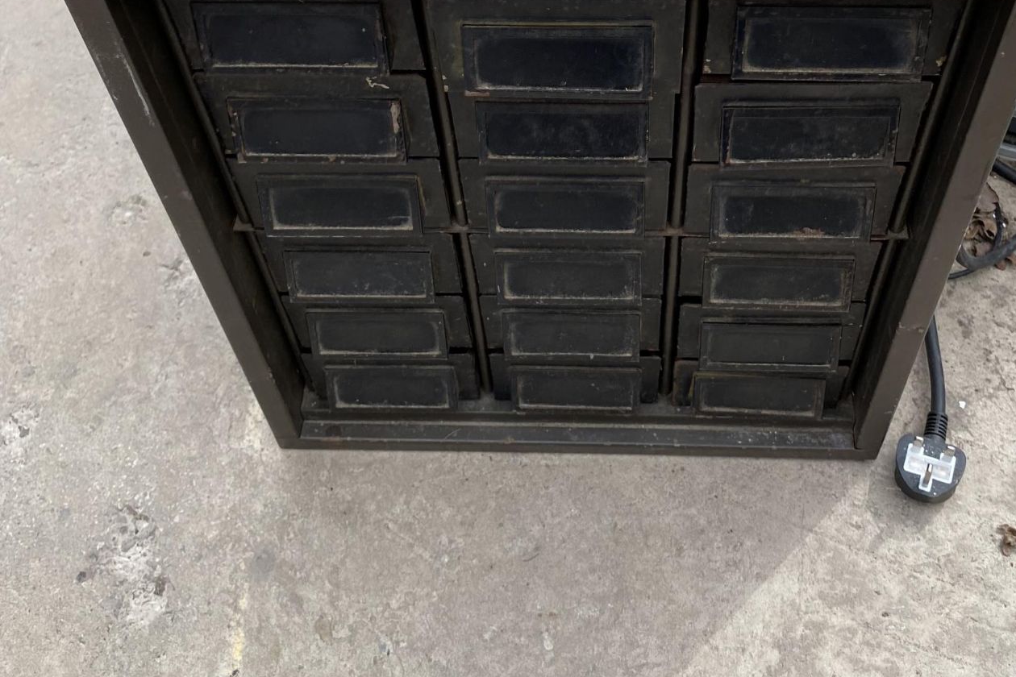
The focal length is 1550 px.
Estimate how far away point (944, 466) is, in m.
0.918
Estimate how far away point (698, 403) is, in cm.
92.4
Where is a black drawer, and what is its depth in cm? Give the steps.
Position in the image: (558, 44)
Endpoints: (437, 41), (678, 51)
Size in pixels = √((678 − 437)² + (51 − 41)²) = 241 px
True size ≈ 10.9 cm
Distance from the camera = focal length × true size ÷ size in pixels = 1550 × 10.9 ÷ 241 = 70.1 cm
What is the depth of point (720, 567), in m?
0.904
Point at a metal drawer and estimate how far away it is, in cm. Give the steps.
Position in the image: (829, 36)
Endpoints: (708, 39), (949, 36)
Size in pixels = √((949 − 708)² + (39 − 36)²) = 241 px
True size ≈ 10.8 cm
Distance from the camera = focal length × true size ÷ size in pixels = 1550 × 10.8 ÷ 241 = 69.5 cm
